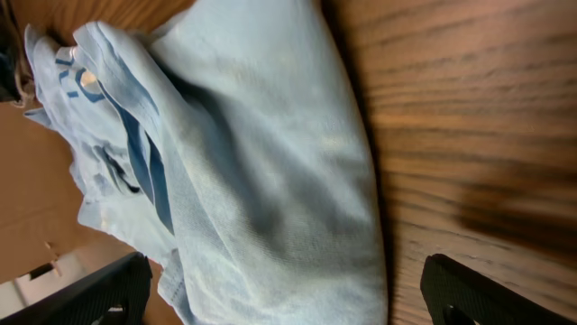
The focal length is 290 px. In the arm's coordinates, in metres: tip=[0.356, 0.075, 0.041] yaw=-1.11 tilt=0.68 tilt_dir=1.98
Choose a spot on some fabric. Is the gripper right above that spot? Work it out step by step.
Fabric: pixel (209, 125)
Going straight down, the gripper lands at: (346, 216)
Gap right in the image: about -0.070 m
Gap up in the image: about 0.029 m
Image right, in the arm's axes = (cos(yaw), sin(yaw)) = (cos(-1.11), sin(-1.11)) = (0.445, -0.896)
Image up, in the arm's axes = (-sin(yaw), cos(yaw)) = (0.896, 0.445)
Move = gap right * image right + gap up * image up = -0.070 * (0.445, -0.896) + 0.029 * (0.896, 0.445) = (-0.005, 0.076) m
Goal = tip + move = (0.356, 0.075) + (-0.005, 0.076) = (0.351, 0.151) m
Length of the move = sqrt((-0.005)^2 + 0.076^2) = 0.076 m
Lined up (within 0.02 m)? 0.076 >= 0.02, so no
